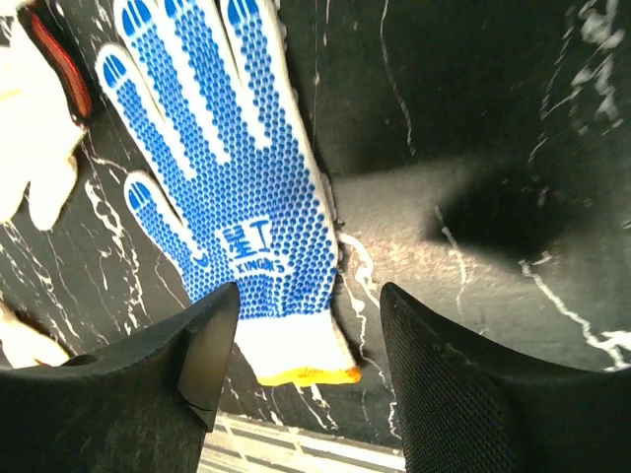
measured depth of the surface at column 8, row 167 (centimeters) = 29.8
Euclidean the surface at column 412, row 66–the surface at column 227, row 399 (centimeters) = 26.8
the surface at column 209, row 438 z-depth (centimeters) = 10.6
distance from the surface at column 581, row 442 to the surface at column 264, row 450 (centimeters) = 30.9
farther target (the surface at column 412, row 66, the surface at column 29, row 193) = surface at column 29, row 193
